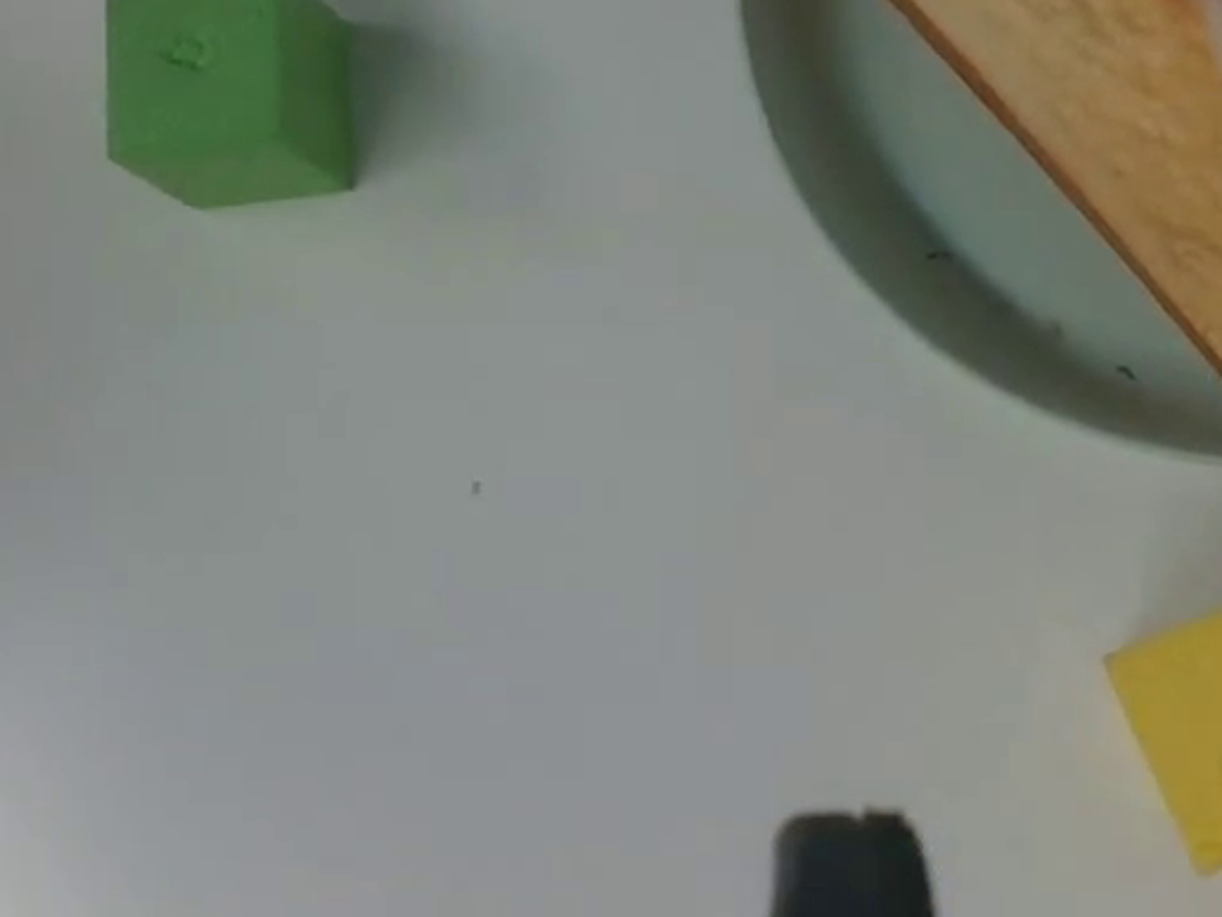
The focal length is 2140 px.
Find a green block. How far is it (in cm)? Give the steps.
Pixel: (223, 43)
Opposite edges: (107, 91), (348, 76)
Size in pixels = √((348 - 107)² + (91 - 76)²) = 241 px
Actual size ≈ 4.5 cm
Distance from the camera = focal length · actual size / size in pixels = 2140 · 4.5 / 241 = 40.0 cm
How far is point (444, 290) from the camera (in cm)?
40.8
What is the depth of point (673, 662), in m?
0.385
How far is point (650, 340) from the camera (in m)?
0.395
